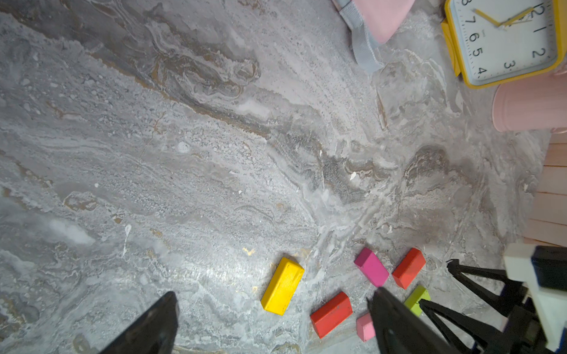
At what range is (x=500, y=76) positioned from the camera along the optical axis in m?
0.32

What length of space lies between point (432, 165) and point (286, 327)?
0.33 meters

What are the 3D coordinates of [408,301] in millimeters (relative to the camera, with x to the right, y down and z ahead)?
(221, 207, 366)

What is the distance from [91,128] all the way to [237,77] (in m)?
0.13

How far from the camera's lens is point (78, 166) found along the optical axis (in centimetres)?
16.2

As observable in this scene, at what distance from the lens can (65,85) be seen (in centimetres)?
15.4

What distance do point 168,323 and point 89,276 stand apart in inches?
6.19

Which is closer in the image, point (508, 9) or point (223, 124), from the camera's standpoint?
point (223, 124)

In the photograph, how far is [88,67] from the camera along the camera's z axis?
0.16 m

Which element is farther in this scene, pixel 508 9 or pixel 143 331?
pixel 508 9

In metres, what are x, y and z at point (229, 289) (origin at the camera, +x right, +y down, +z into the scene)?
(-0.062, 0.120, 0.229)

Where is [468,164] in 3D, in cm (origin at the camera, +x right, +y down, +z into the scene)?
(35.0, -2.2, 40.2)

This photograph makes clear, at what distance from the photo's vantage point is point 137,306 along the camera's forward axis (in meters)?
0.19

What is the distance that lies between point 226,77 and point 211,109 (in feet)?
0.11

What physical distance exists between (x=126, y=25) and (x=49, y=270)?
20.1 cm

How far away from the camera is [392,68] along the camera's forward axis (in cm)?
29.3

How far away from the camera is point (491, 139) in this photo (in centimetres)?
42.5

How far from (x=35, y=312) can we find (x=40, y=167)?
0.11 meters

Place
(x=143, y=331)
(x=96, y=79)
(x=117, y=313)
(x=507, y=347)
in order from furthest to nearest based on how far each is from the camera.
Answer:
1. (x=507, y=347)
2. (x=117, y=313)
3. (x=96, y=79)
4. (x=143, y=331)

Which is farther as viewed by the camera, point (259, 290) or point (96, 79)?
point (259, 290)

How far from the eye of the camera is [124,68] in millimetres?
169

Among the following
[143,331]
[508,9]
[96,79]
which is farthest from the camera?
[508,9]

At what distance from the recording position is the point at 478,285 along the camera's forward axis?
0.32 m
